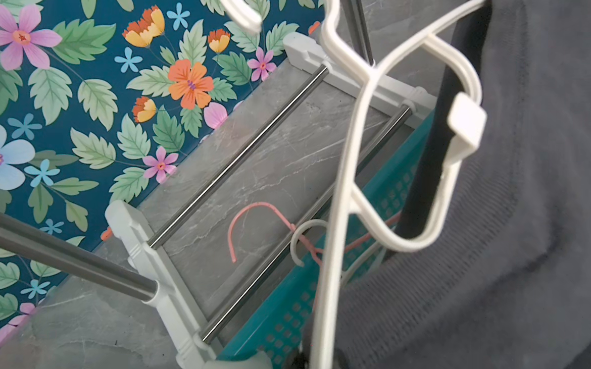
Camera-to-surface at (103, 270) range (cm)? 35 cm
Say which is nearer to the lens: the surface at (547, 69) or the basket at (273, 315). the surface at (547, 69)
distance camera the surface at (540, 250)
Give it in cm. 12 cm
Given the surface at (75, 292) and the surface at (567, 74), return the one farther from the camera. the surface at (75, 292)
